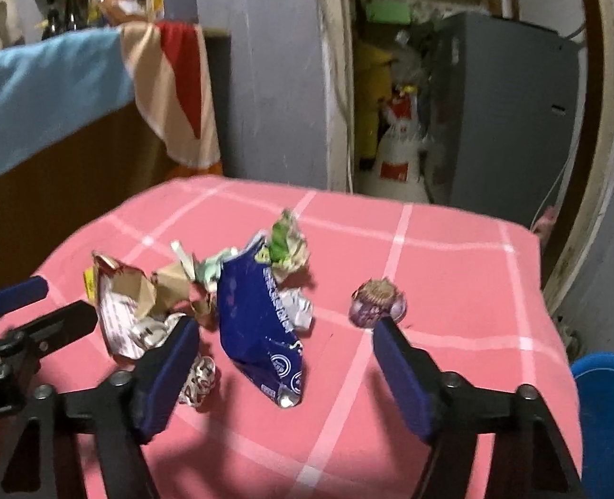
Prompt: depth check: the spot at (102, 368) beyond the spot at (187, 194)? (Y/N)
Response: N

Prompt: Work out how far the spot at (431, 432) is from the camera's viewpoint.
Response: 6.1cm

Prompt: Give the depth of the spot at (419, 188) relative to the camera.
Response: 142.0cm

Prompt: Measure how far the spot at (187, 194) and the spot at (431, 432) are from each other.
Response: 33.1cm

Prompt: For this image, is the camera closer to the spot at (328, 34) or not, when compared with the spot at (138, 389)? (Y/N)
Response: N

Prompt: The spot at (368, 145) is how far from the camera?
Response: 148.7cm

